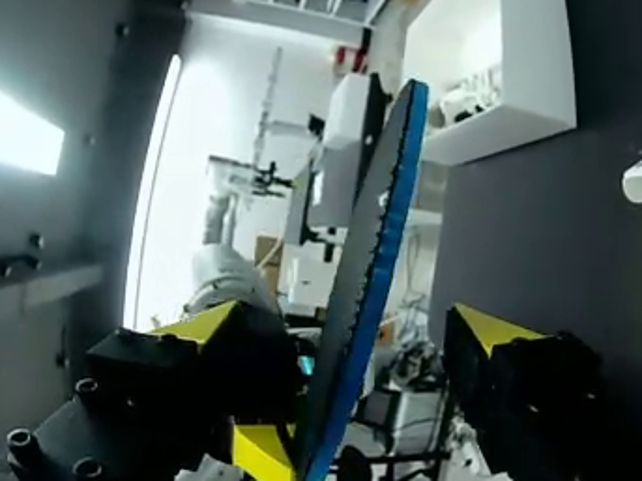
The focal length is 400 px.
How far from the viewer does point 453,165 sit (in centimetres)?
80.8

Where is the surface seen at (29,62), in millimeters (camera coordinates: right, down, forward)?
(-2563, -1357, 2466)

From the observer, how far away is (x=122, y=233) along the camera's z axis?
475.9 cm

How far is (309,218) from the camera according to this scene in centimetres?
268.1

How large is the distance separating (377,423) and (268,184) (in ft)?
4.474

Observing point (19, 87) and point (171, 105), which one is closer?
point (19, 87)

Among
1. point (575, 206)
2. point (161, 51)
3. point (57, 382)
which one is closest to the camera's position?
point (575, 206)

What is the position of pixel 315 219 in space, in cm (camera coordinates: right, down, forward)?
(-3.6, -12.9, 249.1)

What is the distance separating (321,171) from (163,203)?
124.05 inches

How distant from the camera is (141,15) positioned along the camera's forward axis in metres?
4.493

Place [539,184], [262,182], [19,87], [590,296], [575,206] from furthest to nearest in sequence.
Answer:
1. [19,87]
2. [262,182]
3. [539,184]
4. [575,206]
5. [590,296]

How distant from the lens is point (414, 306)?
2.636 metres

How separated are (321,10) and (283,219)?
2.968 m

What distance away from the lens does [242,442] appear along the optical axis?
0.174 m

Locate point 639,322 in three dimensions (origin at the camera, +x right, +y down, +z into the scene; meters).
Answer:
(0.344, 0.111, 0.328)

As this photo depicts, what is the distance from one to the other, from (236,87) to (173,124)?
0.989 m

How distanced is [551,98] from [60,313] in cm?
522.0

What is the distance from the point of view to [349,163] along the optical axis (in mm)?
1826

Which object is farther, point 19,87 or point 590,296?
point 19,87

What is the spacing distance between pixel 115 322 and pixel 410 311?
406.4cm

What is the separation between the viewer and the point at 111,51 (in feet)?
13.328

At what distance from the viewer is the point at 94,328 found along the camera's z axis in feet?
15.414
